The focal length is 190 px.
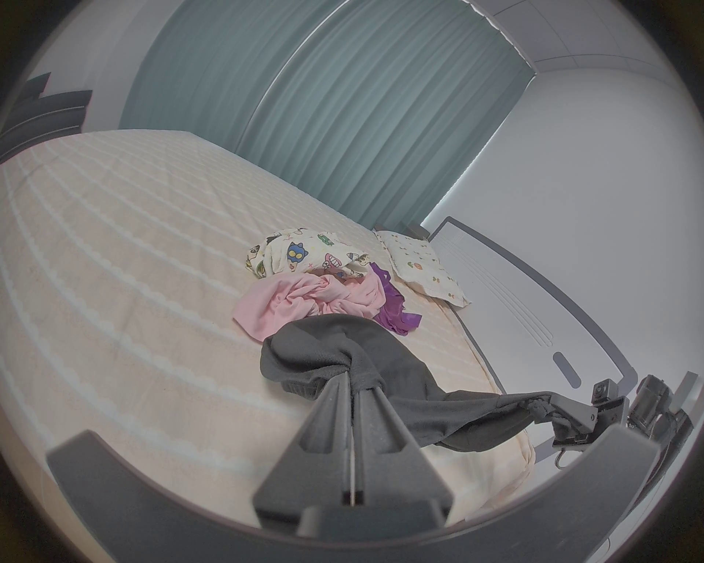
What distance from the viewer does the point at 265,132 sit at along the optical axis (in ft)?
3.833

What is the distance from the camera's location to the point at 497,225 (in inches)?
36.59

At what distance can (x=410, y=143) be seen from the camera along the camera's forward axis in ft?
4.234

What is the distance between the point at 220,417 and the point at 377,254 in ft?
2.877

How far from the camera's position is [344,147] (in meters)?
1.297

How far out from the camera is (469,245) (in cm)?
104.7

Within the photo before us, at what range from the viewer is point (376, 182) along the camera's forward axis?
4.836 ft

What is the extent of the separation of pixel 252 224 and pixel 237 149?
1.348 metres

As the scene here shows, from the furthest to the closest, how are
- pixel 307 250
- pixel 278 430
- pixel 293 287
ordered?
pixel 307 250 > pixel 293 287 > pixel 278 430

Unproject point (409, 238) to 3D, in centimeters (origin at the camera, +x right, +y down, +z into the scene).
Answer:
(41.3, -30.9, 131.5)

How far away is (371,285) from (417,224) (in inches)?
56.43

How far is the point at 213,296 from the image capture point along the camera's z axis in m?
0.252

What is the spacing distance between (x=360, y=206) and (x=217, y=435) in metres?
1.676

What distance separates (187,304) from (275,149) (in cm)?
153.8

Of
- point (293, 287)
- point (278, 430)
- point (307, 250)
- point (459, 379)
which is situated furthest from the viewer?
point (459, 379)

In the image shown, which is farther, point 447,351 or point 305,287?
point 447,351

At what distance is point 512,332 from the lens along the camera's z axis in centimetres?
63.1

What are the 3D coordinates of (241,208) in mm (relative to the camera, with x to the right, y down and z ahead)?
(-327, -216, 496)

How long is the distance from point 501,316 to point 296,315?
875 mm

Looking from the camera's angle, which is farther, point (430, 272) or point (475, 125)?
point (475, 125)

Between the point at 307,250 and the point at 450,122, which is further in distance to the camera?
the point at 450,122

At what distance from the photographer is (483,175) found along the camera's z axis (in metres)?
1.176

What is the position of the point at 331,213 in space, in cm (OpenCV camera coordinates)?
(-11.7, -40.2, 109.1)
